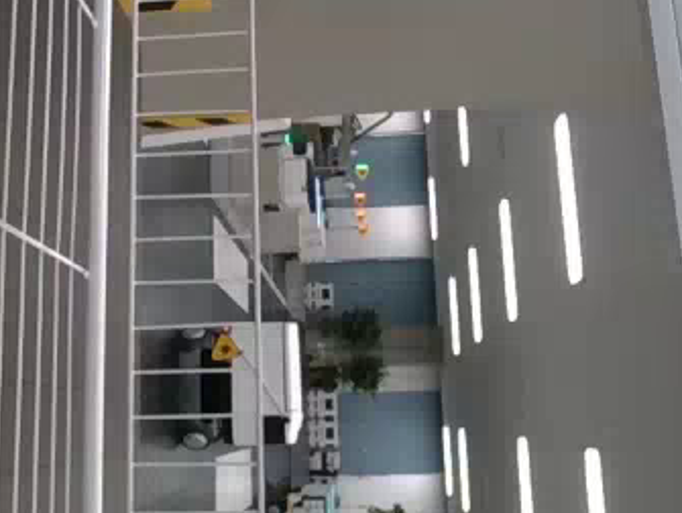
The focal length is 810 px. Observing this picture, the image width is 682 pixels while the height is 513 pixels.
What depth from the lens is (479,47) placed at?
1.98m

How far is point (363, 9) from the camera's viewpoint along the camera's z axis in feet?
5.79

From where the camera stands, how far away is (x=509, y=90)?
7.306ft

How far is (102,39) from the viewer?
1.642 feet

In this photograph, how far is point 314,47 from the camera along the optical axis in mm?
1932
